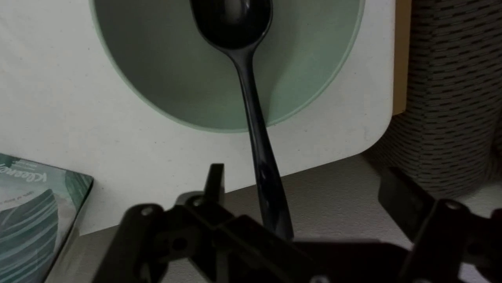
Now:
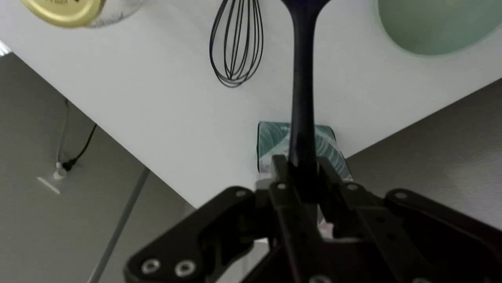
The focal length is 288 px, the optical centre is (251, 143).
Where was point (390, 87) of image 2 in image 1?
[184, 140]
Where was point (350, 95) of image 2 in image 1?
[122, 137]
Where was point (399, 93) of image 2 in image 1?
[197, 152]
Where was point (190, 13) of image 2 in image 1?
out of view
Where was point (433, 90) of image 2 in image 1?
[242, 158]
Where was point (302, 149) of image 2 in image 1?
moved
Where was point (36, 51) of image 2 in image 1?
out of view
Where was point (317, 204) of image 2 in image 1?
on the gripper
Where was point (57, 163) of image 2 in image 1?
out of view
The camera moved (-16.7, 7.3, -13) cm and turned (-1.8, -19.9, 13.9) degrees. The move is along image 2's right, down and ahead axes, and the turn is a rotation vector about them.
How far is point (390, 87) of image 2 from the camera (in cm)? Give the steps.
Match in image 1: (184, 140)
Lens distortion: small
With the camera's turn undone = (184, 140) rotated by (1.8, 19.9, -13.9) degrees = (285, 135)
Shift in x = 285 - 390 = -105 px
Pixels from centre = 285 - 251 = 34 px
Depth = (focal length * move right - pixels from centre * move ahead) / shift = (288 * (-16.7) - 34 * (-13)) / (-105) = (-4809.6 - (-442)) / (-105) = -4367.6 / (-105) = 41.6 cm
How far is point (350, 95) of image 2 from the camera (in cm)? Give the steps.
Match in image 1: (122, 137)
Lens distortion: small
With the camera's turn undone = (122, 137) rotated by (1.8, 19.9, -13.9) degrees = (230, 146)
Shift in x = 230 - 350 = -120 px
Pixels from centre = 230 - 251 = -21 px
Depth = (focal length * move right - pixels from centre * move ahead) / shift = (288 * (-16.7) - (-21) * (-13)) / (-120) = (-4809.6 - 273) / (-120) = -5082.6 / (-120) = 42.4 cm
